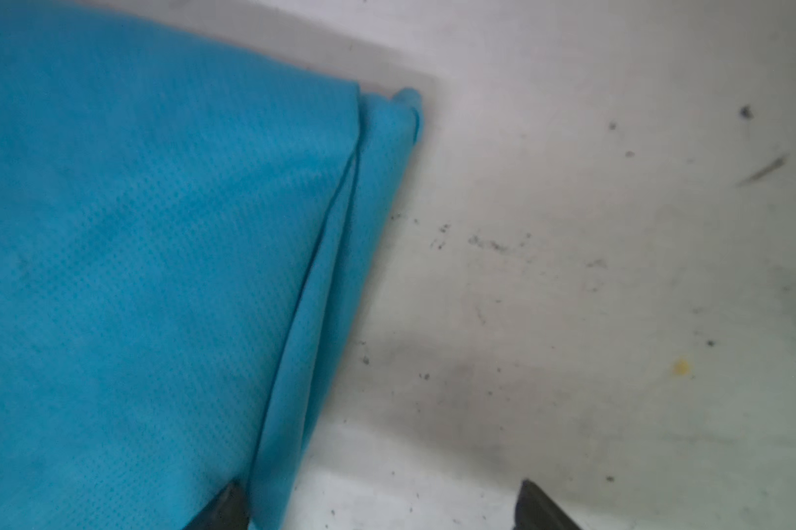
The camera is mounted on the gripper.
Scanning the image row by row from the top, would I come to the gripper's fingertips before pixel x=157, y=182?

no

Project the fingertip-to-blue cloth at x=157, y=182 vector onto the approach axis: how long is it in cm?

~2.0 cm

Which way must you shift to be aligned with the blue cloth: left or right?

left

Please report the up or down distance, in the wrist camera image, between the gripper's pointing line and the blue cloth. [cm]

7.8 cm up

